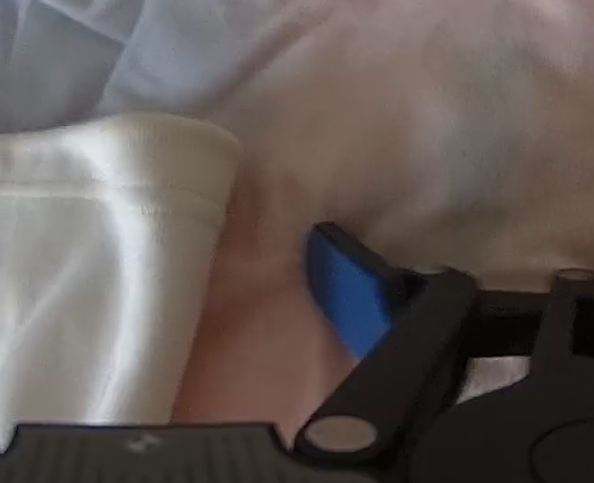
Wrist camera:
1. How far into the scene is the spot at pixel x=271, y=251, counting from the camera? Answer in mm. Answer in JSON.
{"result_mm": 181}
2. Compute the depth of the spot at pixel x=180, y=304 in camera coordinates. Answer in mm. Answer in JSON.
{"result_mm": 175}
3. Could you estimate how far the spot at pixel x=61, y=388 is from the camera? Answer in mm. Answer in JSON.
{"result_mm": 190}
